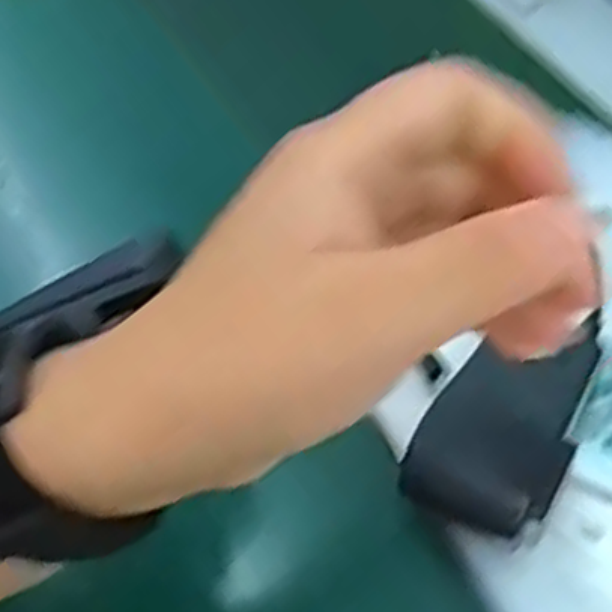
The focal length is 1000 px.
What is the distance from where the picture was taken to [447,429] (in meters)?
0.320

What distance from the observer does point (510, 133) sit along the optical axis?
220 millimetres

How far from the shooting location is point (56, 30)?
1.655ft

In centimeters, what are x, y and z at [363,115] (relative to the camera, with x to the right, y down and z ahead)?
(1.2, -4.1, 21.3)

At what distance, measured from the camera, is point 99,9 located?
0.512 metres

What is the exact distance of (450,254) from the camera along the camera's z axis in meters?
0.201

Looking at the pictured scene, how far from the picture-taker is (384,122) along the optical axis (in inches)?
8.34

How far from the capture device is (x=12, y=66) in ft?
1.636

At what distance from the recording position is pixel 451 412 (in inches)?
12.64

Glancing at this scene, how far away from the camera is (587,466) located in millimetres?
335

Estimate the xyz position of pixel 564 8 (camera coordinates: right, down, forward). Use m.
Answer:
(0.123, -0.142, 0.469)

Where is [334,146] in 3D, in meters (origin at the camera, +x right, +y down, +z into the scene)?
(0.006, -0.034, 0.209)
